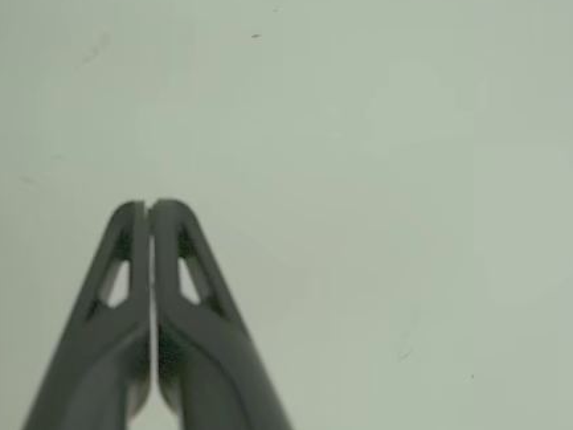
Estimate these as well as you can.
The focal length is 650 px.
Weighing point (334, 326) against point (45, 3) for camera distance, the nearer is point (45, 3).
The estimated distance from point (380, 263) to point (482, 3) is 28 centimeters.
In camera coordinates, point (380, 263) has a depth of 73 centimeters.
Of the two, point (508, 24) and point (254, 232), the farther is point (254, 232).
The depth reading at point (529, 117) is 66 centimeters.
